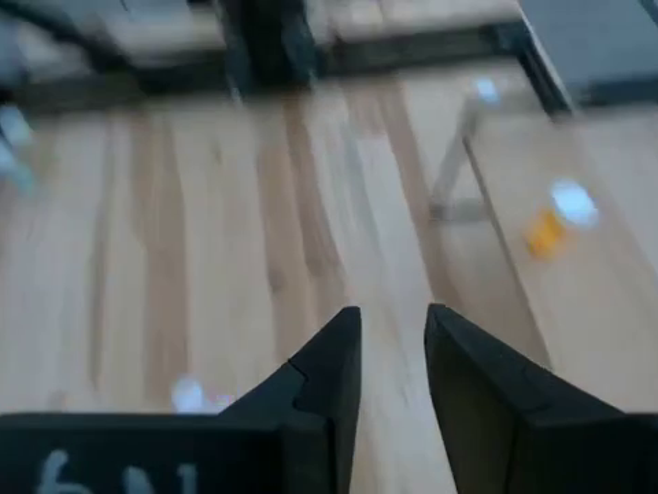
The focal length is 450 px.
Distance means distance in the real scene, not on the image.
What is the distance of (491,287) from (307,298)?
0.202 m

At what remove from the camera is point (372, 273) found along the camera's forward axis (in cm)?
49.5

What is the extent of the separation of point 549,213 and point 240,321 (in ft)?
1.038

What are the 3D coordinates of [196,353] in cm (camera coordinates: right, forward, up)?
(-13.5, 46.1, -10.9)

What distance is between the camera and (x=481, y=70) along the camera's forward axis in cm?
63.8

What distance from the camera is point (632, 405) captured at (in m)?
0.285

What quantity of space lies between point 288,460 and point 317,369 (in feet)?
0.107

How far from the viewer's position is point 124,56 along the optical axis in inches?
22.86

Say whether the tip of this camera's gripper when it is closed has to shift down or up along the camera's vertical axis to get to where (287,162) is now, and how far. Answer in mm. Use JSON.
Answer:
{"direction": "up", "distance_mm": 126}

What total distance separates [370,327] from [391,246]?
0.325 feet

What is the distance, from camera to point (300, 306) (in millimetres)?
480

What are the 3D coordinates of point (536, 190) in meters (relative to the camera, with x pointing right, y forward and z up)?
(0.175, 0.364, 0.048)

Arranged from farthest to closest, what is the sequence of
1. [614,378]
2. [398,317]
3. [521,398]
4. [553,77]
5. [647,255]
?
1. [553,77]
2. [398,317]
3. [647,255]
4. [614,378]
5. [521,398]

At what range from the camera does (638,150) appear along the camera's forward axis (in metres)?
0.380

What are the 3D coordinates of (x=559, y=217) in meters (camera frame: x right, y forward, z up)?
(0.166, 0.310, 0.021)

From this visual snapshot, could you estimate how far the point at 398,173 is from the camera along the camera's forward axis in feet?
1.825

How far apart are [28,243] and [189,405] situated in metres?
0.305

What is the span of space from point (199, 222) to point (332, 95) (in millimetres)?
257

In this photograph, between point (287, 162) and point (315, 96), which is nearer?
point (287, 162)

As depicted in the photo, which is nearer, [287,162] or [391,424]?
[391,424]

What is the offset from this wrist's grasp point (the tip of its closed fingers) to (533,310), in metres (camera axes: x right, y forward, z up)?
(0.134, 0.209, -0.028)

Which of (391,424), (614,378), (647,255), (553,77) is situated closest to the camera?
(614,378)

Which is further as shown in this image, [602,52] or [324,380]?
[602,52]

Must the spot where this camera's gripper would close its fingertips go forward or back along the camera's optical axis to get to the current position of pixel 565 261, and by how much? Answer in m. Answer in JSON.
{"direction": "forward", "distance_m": 0.226}

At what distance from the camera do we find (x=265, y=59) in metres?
0.593

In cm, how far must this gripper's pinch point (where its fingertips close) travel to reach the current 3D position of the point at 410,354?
36.3

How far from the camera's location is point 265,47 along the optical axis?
577 millimetres
